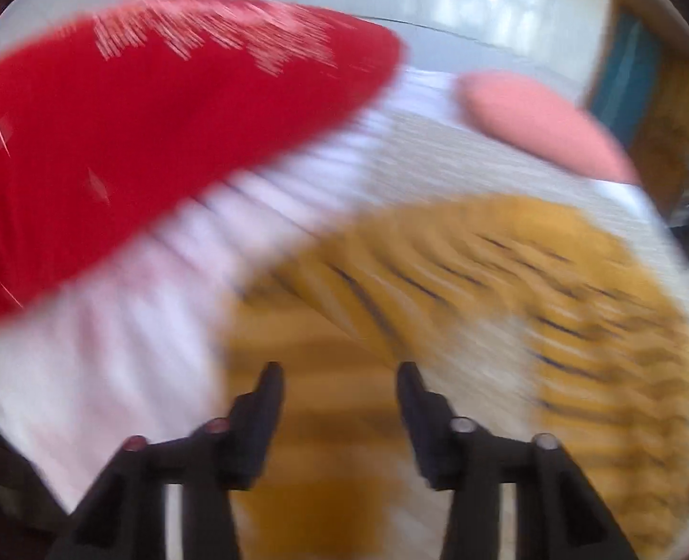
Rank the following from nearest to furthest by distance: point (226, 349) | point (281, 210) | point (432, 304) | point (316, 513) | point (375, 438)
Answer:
point (316, 513) < point (375, 438) < point (226, 349) < point (432, 304) < point (281, 210)

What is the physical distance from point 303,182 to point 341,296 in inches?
6.01

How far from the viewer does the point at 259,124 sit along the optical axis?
25.6 centimetres

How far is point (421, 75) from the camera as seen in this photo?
0.854 m

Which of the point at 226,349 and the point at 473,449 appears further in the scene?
the point at 226,349

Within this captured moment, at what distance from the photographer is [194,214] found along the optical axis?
25.9 centimetres

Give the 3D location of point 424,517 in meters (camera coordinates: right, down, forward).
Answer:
(0.046, 0.132, 0.120)

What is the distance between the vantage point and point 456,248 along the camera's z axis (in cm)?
25.1

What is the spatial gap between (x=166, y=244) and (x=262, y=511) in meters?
0.230

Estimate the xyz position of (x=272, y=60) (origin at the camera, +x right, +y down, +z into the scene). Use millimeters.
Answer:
(-68, -213, 218)

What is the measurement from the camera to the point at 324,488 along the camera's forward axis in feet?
0.419

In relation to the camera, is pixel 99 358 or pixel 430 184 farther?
pixel 430 184

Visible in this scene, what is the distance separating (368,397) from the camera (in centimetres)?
16.4

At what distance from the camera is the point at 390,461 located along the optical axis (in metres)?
0.141

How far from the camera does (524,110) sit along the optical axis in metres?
0.387

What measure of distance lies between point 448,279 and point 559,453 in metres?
0.182

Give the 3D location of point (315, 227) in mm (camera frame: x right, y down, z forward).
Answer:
(-26, -46, 252)

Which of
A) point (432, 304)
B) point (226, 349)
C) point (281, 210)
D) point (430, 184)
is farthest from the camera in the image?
point (430, 184)

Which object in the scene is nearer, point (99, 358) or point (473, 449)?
point (473, 449)

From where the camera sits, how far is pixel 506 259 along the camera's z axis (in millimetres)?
242

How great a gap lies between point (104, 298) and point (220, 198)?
151 mm

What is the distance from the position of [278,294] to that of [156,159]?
0.159 meters

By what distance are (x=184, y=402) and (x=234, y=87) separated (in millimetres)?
253
